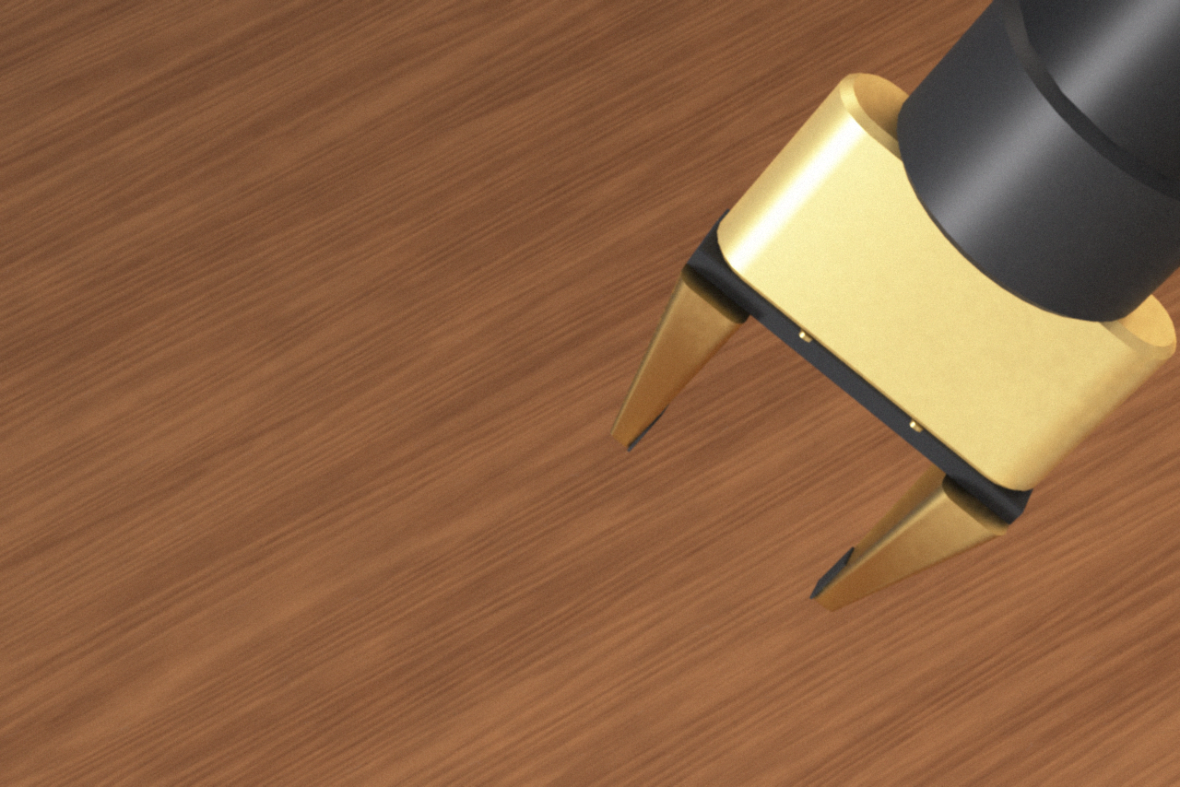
[INFO] depth reading for the spot at pixel (710, 36): 7.6 ft
[INFO] the spot at pixel (909, 494) observed depth: 2.3 ft
[INFO] depth to the spot at pixel (822, 578): 2.3 ft
[INFO] Distance (the spot at pixel (606, 569), the spot at pixel (1129, 155)): 4.4 ft
[INFO] est. distance the spot at pixel (822, 578) to the spot at pixel (824, 62): 5.2 ft
[INFO] the spot at pixel (824, 62) distance to camera: 7.4 ft
[INFO] viewer distance to the spot at pixel (348, 163): 7.5 ft
